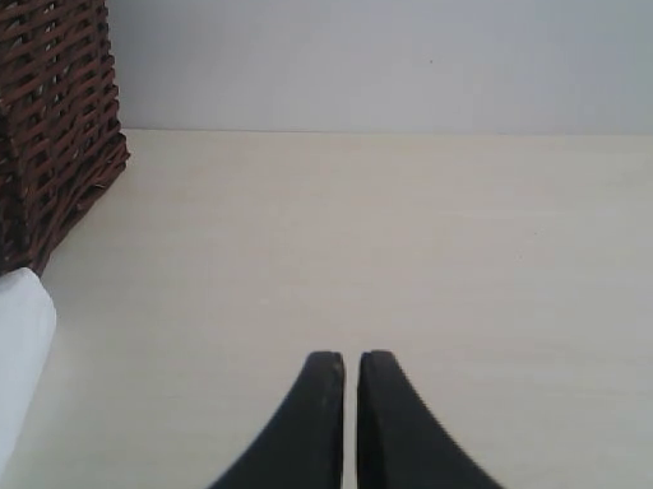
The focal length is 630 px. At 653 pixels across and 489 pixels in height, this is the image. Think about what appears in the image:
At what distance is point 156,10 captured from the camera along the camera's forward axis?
2.004 feet

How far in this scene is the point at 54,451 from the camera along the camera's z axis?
1.103ft

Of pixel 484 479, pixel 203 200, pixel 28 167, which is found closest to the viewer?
pixel 484 479

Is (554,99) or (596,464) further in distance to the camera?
(554,99)

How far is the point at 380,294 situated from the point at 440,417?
0.112m

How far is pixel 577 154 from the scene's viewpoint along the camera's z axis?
0.639 m

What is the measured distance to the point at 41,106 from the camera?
1.390ft

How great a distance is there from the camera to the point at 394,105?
2.170 feet

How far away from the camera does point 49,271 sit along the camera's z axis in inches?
18.31

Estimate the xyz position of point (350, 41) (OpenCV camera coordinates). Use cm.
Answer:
(2.4, -20.4, 62.3)

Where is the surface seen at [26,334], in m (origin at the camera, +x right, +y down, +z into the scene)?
(-0.169, 0.050, 0.366)

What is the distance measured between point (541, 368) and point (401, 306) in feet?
0.327

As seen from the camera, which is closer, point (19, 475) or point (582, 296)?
point (19, 475)

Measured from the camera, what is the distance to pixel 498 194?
1.867 feet

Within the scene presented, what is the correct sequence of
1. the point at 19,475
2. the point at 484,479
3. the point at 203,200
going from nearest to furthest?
the point at 484,479, the point at 19,475, the point at 203,200

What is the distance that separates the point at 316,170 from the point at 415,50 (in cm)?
16.0

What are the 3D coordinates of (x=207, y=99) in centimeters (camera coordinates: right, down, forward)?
(-12.6, -15.3, 66.5)

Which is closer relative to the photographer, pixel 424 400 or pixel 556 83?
pixel 424 400

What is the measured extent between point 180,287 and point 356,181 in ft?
0.688

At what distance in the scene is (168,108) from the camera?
67.3 cm

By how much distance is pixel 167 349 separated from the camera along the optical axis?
0.398 meters

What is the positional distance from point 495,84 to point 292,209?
26.7cm

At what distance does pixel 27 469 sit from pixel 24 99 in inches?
8.66
